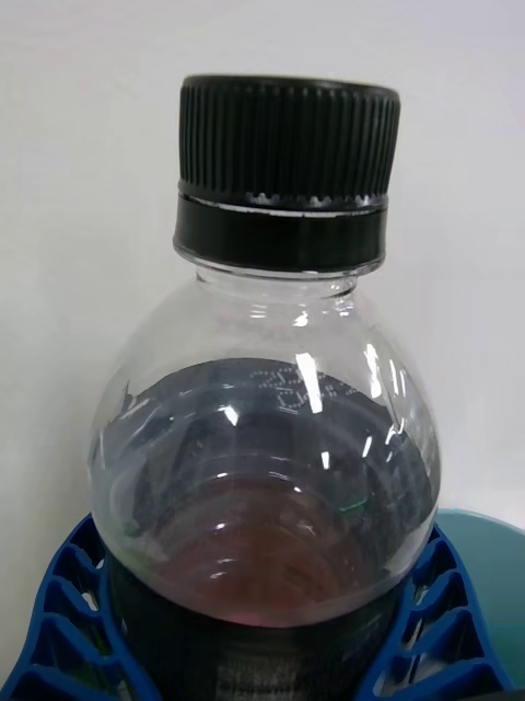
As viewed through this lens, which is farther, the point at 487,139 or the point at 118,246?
the point at 487,139

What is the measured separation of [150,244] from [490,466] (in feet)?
1.161

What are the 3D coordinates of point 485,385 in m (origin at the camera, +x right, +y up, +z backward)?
(0.173, -0.025, -0.331)

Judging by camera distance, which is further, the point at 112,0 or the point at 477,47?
the point at 477,47

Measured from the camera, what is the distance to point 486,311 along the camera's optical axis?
298 millimetres

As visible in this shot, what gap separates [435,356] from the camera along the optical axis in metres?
0.293

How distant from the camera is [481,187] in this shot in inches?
9.94

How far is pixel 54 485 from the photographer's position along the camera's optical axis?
0.179 meters

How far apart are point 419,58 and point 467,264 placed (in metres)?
0.122

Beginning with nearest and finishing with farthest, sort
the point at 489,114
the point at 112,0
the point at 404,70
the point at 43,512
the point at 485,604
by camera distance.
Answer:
the point at 112,0 → the point at 43,512 → the point at 404,70 → the point at 489,114 → the point at 485,604

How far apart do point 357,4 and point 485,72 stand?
0.091m

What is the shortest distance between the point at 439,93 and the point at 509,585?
0.347 m

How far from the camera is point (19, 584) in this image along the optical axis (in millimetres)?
184

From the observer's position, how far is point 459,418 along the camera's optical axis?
0.332 meters

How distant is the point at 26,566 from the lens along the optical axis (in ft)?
0.603

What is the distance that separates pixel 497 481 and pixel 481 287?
0.202 m

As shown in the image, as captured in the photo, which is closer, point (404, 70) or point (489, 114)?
point (404, 70)

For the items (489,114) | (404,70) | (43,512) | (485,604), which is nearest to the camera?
(43,512)

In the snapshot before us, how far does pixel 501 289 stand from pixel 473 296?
0.025 metres

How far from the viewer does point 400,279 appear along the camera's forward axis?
24.5cm

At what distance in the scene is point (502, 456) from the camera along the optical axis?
0.380 m

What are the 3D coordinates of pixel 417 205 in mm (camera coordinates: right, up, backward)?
(84, 79, -231)

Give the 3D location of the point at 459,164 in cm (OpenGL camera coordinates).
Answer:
(11.1, 10.5, -23.8)
